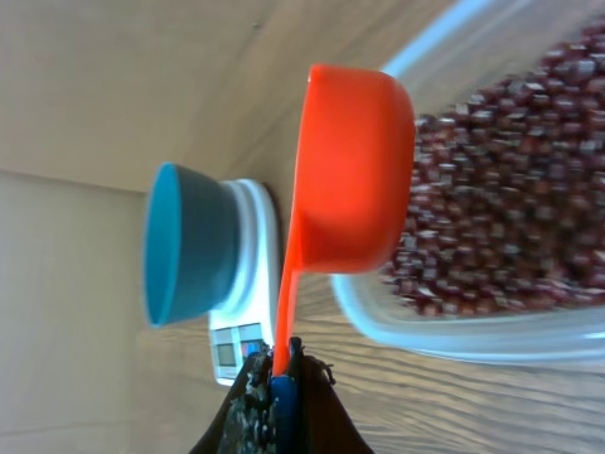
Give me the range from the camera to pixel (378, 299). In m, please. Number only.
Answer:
0.188
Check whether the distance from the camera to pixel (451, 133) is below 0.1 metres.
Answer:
no
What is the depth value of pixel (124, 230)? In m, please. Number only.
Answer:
1.146
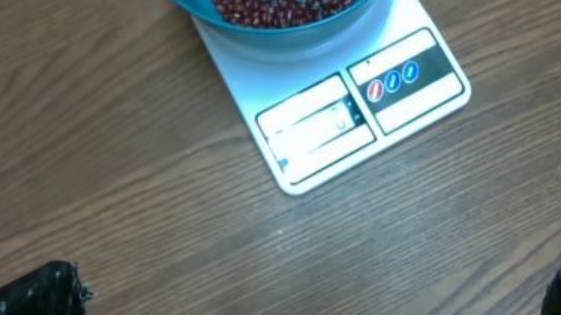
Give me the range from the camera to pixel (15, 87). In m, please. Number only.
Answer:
0.393
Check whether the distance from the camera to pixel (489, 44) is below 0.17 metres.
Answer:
no
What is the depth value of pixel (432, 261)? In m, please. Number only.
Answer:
0.330
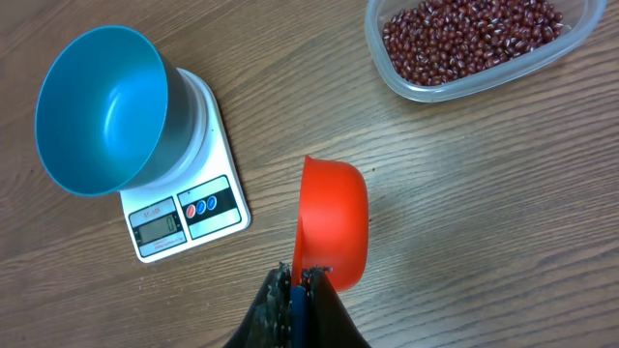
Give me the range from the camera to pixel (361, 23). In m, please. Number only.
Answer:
0.342
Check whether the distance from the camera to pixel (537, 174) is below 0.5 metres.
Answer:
yes
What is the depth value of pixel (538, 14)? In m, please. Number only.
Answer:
0.258
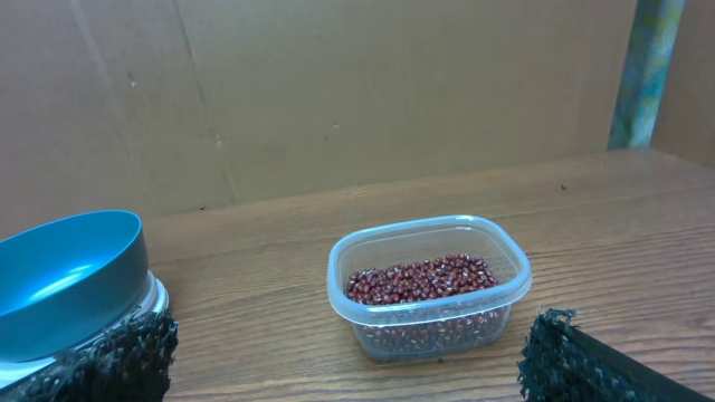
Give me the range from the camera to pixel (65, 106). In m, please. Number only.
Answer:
0.548
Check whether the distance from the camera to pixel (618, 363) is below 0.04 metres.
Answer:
no
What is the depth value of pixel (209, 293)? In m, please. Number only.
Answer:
0.418
